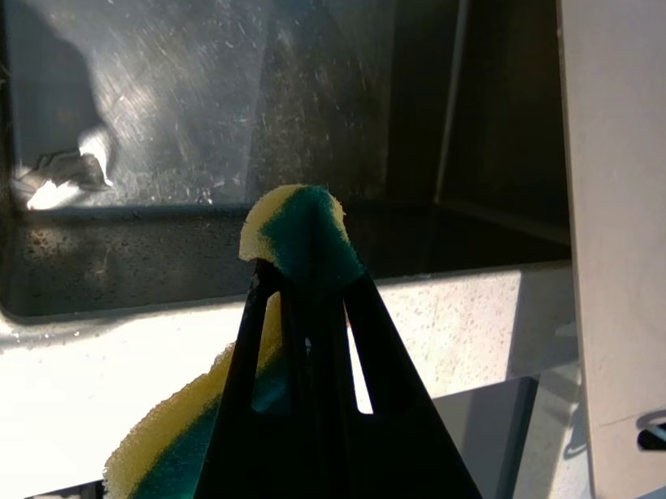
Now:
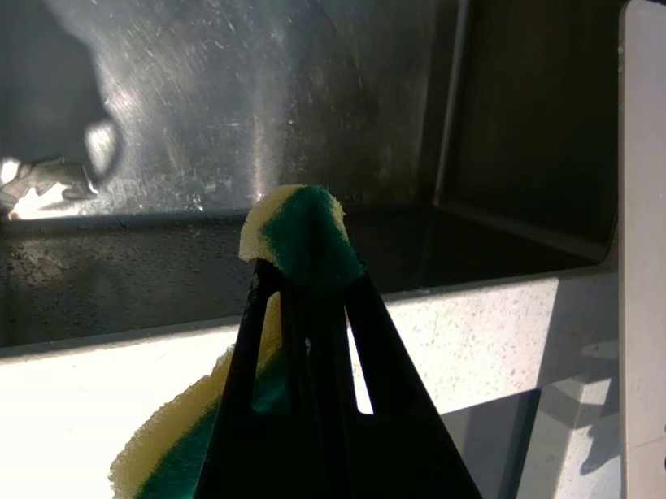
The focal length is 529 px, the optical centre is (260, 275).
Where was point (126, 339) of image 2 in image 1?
[145, 311]
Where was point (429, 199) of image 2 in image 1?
[430, 196]
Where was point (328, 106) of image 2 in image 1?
[333, 104]
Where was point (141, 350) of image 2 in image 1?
[159, 322]
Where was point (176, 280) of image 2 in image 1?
[189, 263]
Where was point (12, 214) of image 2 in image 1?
[31, 203]
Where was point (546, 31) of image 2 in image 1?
[541, 33]
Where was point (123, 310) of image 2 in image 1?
[140, 287]
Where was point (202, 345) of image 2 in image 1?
[216, 320]
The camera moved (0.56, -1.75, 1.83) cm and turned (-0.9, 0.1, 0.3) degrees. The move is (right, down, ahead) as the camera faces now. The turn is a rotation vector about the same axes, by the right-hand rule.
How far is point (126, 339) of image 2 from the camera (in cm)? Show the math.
Match in image 1: (145, 311)
Lens distortion: small
Without the rotation = (145, 311) rotated by (0.9, -0.1, -0.3) degrees = (144, 303)
Disparity in y = 303 - 339 = -36 px
Pixels from centre = 303 - 275 = 28 px
Depth = (focal length * move down - pixels from centre * move ahead) / disparity = (529 * (-1.75) - 28 * 1.83) / (-36) = (-925.75 - 51.24) / (-36) = -976.99 / (-36) = 27.1 cm
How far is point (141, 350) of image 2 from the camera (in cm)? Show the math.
Match in image 1: (159, 322)
Lens distortion: small
Without the rotation = (159, 322) rotated by (0.9, -0.1, -0.3) degrees = (158, 314)
Disparity in y = 314 - 350 = -36 px
Pixels from centre = 314 - 275 = 39 px
Depth = (focal length * move down - pixels from centre * move ahead) / disparity = (529 * (-1.75) - 39 * 1.83) / (-36) = (-925.75 - 71.37) / (-36) = -997.12 / (-36) = 27.7 cm
